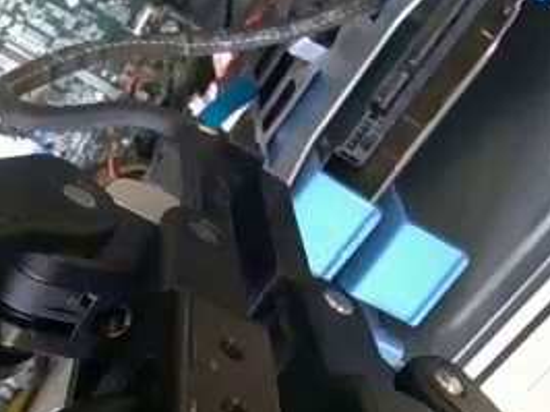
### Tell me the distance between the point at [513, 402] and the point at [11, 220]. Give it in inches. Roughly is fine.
16 inches

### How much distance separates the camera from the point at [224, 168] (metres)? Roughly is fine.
Maybe 0.15 metres.

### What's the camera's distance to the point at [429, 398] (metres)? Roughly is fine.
0.12 metres from the camera.

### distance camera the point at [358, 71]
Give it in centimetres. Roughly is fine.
21 centimetres.

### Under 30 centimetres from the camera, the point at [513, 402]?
no

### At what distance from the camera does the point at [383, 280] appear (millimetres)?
The camera is 230 millimetres from the point at [383, 280].

